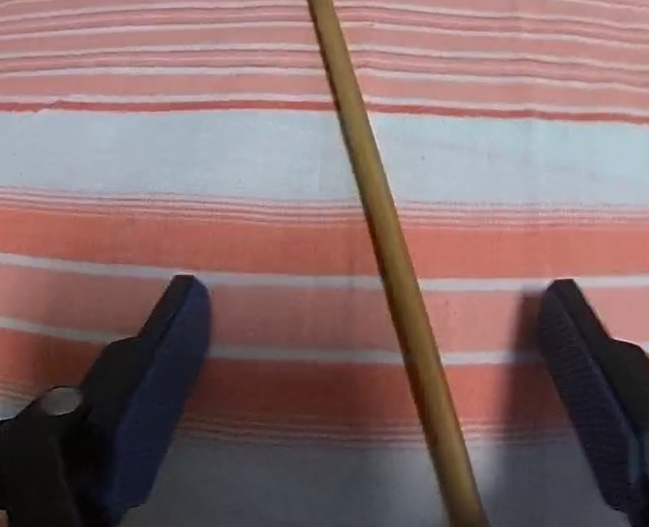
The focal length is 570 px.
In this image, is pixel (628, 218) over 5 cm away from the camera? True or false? true
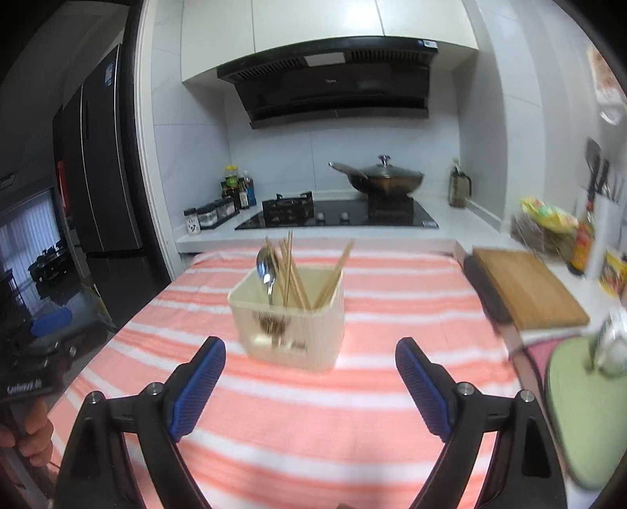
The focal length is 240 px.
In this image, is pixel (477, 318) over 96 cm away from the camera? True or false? false
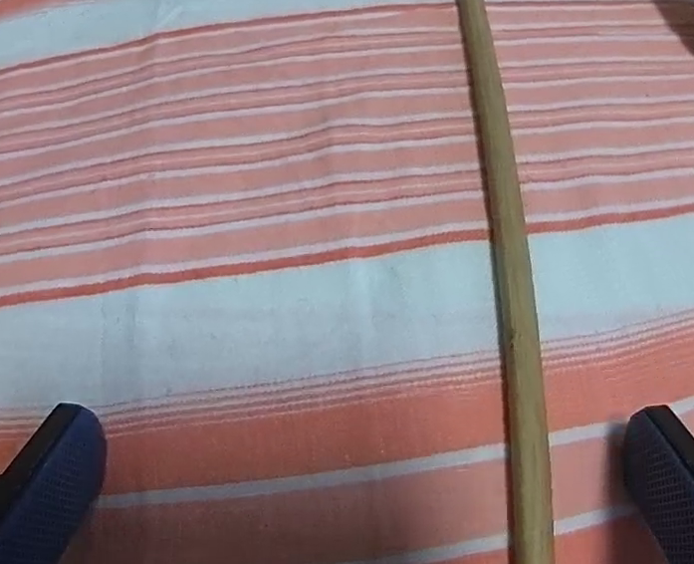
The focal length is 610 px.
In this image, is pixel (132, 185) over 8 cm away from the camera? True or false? true
